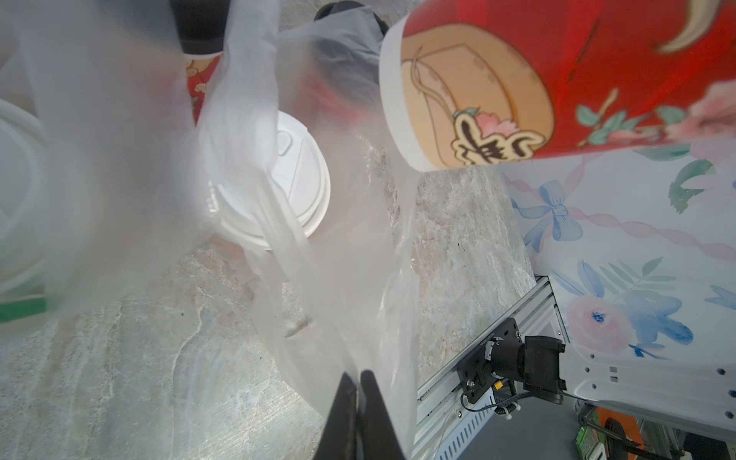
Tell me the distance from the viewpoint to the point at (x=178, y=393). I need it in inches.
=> Looks like 10.3 in.
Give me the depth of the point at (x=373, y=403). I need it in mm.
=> About 75 mm from the camera.
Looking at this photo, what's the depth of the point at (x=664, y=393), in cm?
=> Maybe 29.6 cm.
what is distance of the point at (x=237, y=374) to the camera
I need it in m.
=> 0.288 m.
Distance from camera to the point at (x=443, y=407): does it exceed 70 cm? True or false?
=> false
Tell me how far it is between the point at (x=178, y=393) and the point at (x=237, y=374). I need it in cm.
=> 5.4 cm or so.
